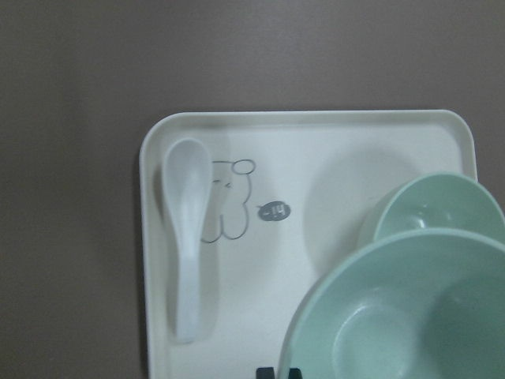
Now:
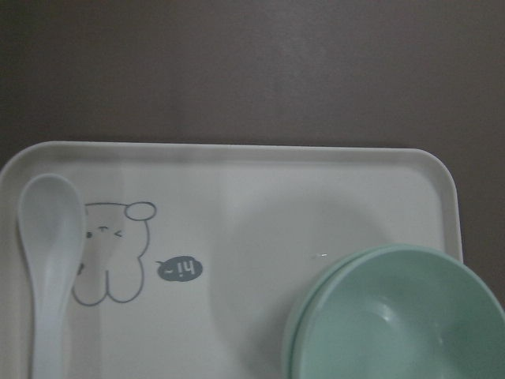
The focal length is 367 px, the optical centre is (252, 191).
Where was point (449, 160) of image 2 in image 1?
[467, 119]
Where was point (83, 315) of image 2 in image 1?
[206, 249]
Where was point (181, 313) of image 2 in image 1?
[277, 244]
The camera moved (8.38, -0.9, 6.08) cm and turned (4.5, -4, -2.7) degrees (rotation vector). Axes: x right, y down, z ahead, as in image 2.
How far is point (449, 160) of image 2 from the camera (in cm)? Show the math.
Match in image 1: (467, 119)
Lens distortion: small
With the camera's turn undone = (467, 119) rotated by (-4.5, 4, 2.7) degrees = (503, 157)
Shift in x = 503 − 449 = 54 px
Pixels from centre = 503 − 252 = 251 px
Depth = (focal length × move right − pixels from centre × move ahead) ÷ shift = (367 × 8.38 − 251 × 6.08) ÷ 54 = (3075.46 − 1526.08) ÷ 54 = 1549.38 ÷ 54 = 28.7 cm
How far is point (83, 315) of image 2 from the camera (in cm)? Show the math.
Match in image 1: (206, 249)
Lens distortion: small
With the camera's turn undone = (206, 249) rotated by (-4.5, 4, 2.7) degrees = (228, 277)
Shift in x = 228 − 83 = 145 px
Pixels from centre = 228 − 252 = -24 px
Depth = (focal length × move right − pixels from centre × move ahead) ÷ shift = (367 × 8.38 − (-24) × 6.08) ÷ 145 = (3075.46 − (-145.92)) ÷ 145 = 3221.38 ÷ 145 = 22.2 cm
